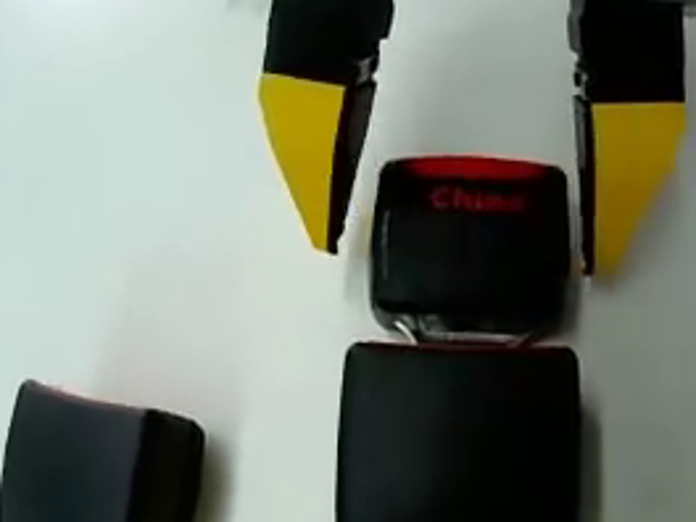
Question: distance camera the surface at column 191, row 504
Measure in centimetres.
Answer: Along the camera's viewing axis, the surface at column 191, row 504 is 13.0cm out.

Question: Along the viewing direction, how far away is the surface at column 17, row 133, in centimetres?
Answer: In camera coordinates, the surface at column 17, row 133 has a depth of 21.9cm.

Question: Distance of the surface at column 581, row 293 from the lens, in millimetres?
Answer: From the viewpoint of this photo, the surface at column 581, row 293 is 140mm away.

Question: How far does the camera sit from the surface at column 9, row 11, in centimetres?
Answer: Measured from the camera, the surface at column 9, row 11 is 28.8cm away.

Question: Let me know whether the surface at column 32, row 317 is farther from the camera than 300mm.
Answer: no

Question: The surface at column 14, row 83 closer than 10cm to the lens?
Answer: no

